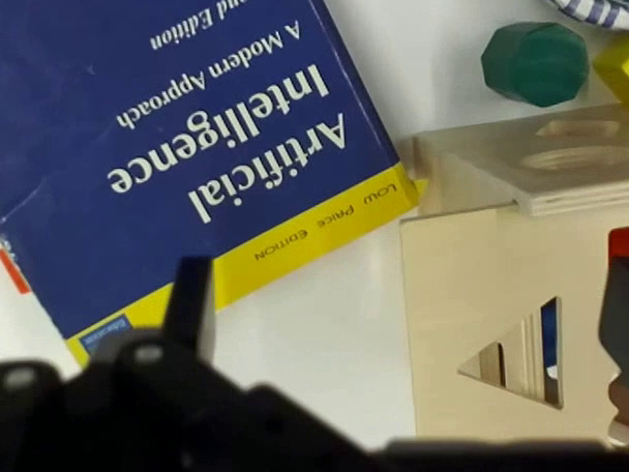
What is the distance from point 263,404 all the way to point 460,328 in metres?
0.212

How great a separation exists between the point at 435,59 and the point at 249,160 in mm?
123

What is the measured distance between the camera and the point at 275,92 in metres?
0.348

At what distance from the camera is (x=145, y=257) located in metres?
0.359

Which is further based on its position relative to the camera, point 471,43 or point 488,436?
point 471,43

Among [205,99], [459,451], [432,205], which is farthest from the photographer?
[432,205]

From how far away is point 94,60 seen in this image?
0.331m

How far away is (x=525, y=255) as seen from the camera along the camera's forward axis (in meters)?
0.294

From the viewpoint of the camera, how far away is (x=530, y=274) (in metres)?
0.297

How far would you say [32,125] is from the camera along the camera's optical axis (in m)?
0.334

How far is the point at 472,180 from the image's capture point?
1.084 ft

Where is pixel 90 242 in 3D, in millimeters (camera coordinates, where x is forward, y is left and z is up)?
(352, 106, -3)

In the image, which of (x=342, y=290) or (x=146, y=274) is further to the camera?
(x=342, y=290)

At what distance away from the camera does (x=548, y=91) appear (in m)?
0.378

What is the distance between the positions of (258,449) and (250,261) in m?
0.281

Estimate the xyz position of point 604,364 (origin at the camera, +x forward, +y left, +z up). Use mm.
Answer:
(314, -116, -51)

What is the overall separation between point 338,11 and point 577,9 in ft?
0.381

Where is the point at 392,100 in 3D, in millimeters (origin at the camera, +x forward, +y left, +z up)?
(409, -42, 73)

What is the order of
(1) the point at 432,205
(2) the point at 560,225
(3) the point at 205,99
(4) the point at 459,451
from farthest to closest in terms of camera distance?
(1) the point at 432,205
(3) the point at 205,99
(2) the point at 560,225
(4) the point at 459,451

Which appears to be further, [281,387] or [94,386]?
[281,387]

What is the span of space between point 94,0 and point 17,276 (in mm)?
139

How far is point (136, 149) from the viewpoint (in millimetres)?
345

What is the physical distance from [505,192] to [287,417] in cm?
21.8
